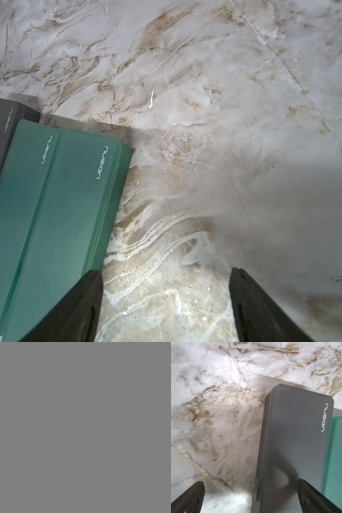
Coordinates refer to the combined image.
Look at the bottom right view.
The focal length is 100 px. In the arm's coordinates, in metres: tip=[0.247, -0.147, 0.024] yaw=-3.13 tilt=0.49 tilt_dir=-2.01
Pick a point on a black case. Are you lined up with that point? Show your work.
Black case: pixel (296, 434)
Spot straight below the gripper: (247, 476)
Error right in the picture ≈ 0.043 m
Error up in the picture ≈ 0.048 m
Picture right, in the arm's axes = (cos(yaw), sin(yaw)) = (cos(-3.13), sin(-3.13)) = (-1.000, -0.012)
Picture up, in the arm's axes = (-sin(yaw), cos(yaw)) = (0.012, -1.000)
Move = error right · picture right + error up · picture up = 0.043 · (-1.000, -0.012) + 0.048 · (0.012, -1.000) = (-0.042, -0.049) m
Goal = tip + move = (0.247, -0.147) + (-0.042, -0.049) = (0.205, -0.196) m
Distance to move = √((-0.042)² + (-0.049)²) = 0.065 m
Lined up (within 0.02 m)? 0.065 ≥ 0.02, so no
